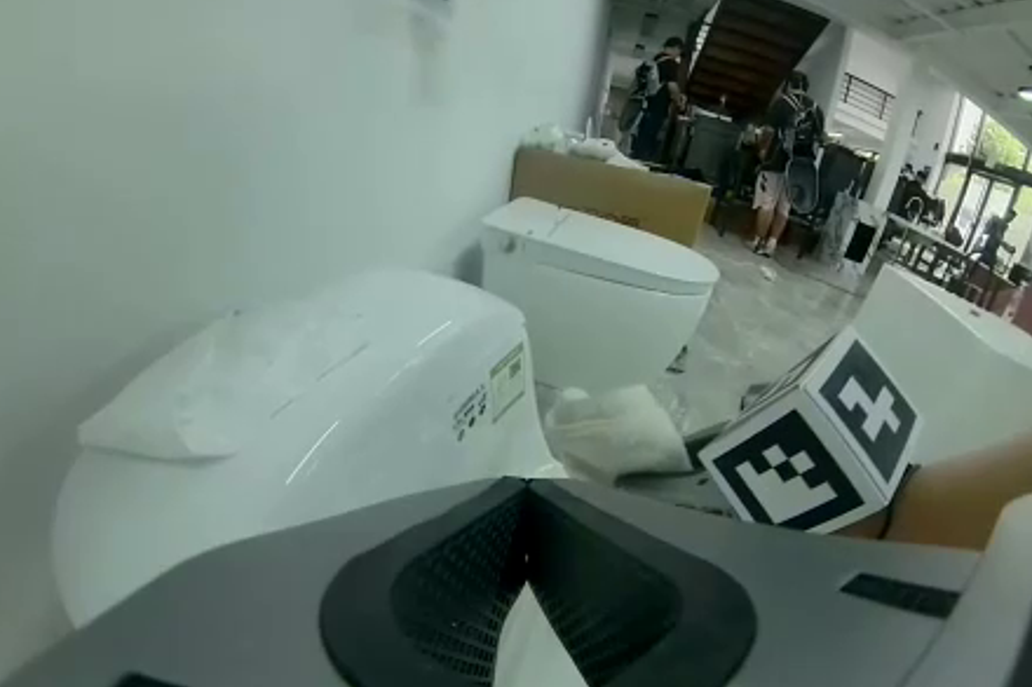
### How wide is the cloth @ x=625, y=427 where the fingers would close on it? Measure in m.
Just about 0.094 meters.

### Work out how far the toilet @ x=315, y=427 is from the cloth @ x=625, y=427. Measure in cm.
Roughly 20.0 centimeters.

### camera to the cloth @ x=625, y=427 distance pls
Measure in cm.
The cloth @ x=625, y=427 sits about 24.5 centimeters away.

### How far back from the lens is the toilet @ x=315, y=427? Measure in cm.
14.8 centimeters, roughly.

